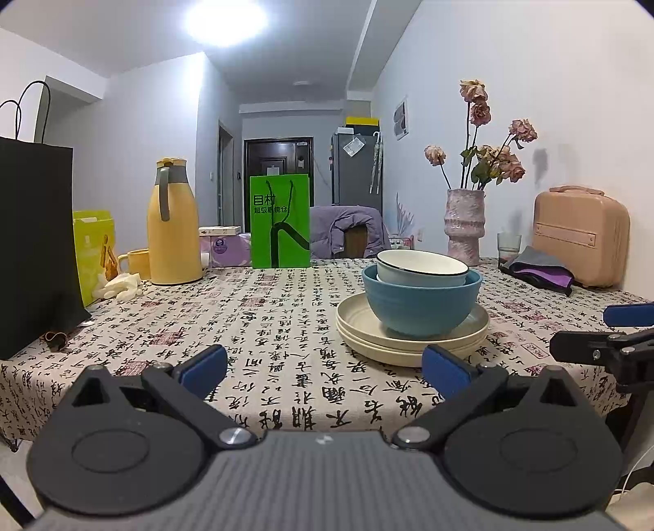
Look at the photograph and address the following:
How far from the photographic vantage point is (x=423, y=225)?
2.246 metres

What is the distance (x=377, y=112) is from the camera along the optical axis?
3.482m

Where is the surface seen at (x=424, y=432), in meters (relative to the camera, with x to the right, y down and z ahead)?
(0.023, 0.037, 0.061)

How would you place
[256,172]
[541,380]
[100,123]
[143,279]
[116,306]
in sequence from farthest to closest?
[256,172], [100,123], [143,279], [116,306], [541,380]

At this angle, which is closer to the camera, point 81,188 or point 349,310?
point 349,310

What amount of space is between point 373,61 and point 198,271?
128.70 inches

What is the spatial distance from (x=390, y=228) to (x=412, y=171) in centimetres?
88.7

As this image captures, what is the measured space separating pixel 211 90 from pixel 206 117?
0.421m

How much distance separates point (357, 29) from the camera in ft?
7.850

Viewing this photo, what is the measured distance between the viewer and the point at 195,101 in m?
2.701

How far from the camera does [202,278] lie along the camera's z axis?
770 mm

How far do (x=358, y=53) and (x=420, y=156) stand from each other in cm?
159.4

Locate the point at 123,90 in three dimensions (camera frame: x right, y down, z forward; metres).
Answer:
(-2.413, -2.163, 2.561)

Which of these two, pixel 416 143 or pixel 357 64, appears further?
pixel 357 64

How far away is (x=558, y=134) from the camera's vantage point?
75.4cm

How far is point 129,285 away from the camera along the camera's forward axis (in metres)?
0.598

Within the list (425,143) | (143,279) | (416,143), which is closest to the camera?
(143,279)

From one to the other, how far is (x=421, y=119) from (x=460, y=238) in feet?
5.384

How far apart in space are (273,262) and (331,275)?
204 millimetres

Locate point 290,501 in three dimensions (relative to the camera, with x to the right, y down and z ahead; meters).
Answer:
(-0.006, 0.039, 0.041)

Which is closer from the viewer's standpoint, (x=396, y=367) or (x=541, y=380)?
(x=541, y=380)

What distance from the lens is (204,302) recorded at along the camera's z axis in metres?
0.564

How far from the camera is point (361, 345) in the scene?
327mm
